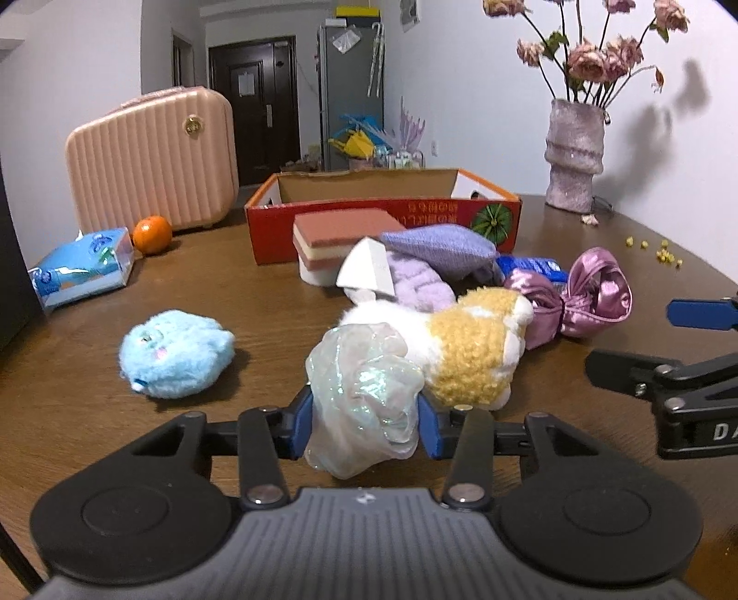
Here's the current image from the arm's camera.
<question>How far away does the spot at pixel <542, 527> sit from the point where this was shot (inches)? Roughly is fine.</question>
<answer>Approx. 2 inches.</answer>
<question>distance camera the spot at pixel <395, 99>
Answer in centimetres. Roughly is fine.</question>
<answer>Approx. 233 centimetres.</answer>
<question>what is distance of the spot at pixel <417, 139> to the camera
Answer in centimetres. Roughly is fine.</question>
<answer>Approx. 205 centimetres.</answer>
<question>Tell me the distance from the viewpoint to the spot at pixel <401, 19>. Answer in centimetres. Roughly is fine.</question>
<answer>Approx. 180 centimetres.</answer>
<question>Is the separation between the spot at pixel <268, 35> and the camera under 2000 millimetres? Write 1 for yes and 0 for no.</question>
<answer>0</answer>
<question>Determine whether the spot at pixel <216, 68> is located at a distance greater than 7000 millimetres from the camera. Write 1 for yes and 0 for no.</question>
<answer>0</answer>
